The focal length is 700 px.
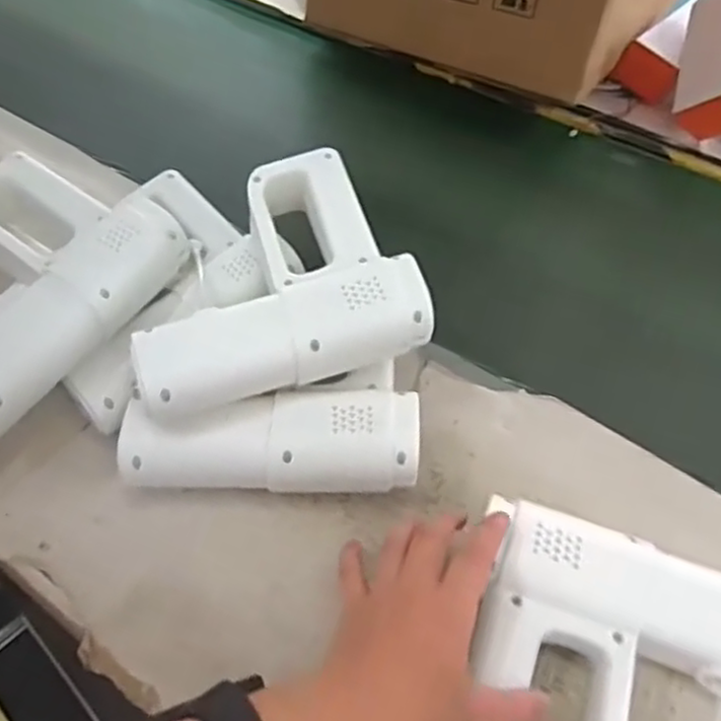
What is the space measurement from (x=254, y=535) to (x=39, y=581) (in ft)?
0.488

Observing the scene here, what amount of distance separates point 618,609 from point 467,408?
0.179 m

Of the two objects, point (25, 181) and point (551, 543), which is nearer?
point (551, 543)

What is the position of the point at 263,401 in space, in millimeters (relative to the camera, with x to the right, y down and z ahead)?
(-70, 29, 501)

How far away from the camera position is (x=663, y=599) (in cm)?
44.9

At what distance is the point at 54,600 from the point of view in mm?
462

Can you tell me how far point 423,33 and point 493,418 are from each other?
496 mm

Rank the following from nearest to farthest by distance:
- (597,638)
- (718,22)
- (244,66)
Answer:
(597,638) → (718,22) → (244,66)

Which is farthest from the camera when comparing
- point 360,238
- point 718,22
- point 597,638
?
point 718,22

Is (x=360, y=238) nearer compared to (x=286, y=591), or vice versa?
(x=286, y=591)

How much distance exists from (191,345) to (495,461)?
24.8 cm

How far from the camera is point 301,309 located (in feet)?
1.592

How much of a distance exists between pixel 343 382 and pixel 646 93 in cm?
60.9

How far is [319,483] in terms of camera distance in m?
0.491

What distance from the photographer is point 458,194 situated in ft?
2.873

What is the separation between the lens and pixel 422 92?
90.7 centimetres

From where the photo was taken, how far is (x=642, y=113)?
86.9cm

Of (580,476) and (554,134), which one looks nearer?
(580,476)

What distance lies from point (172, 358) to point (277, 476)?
0.109 meters

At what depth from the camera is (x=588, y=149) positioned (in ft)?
2.770

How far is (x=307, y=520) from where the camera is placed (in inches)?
19.81

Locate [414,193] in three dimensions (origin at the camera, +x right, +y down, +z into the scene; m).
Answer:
(0.067, -0.213, 0.884)

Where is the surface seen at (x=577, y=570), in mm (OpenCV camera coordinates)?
(129, 126, 455)
